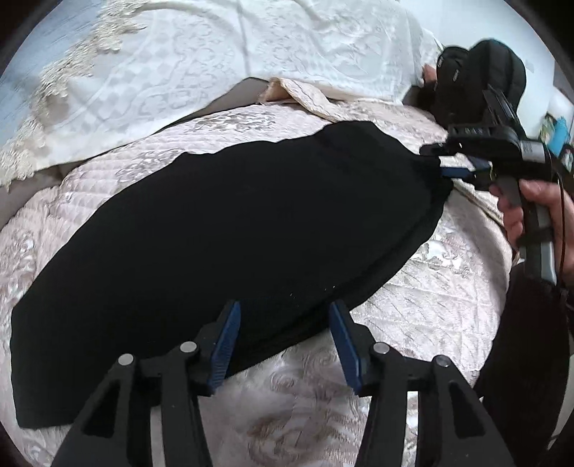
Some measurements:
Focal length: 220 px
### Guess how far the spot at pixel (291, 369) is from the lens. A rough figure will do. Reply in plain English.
Roughly 110 millimetres.

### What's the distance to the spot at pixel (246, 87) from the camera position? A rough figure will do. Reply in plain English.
387 millimetres, roughly.

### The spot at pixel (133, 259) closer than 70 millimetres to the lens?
No

